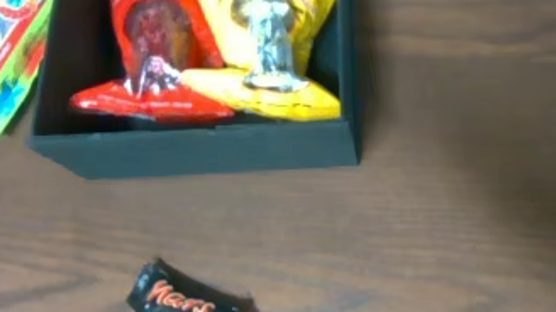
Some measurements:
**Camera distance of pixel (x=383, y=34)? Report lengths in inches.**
16.7 inches

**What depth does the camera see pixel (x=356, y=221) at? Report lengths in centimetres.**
37.7 centimetres

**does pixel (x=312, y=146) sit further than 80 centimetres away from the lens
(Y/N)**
N

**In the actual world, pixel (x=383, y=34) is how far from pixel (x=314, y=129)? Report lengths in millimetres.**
130 millimetres

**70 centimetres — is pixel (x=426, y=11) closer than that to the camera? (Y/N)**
Y

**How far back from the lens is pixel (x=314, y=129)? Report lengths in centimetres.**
33.8 centimetres

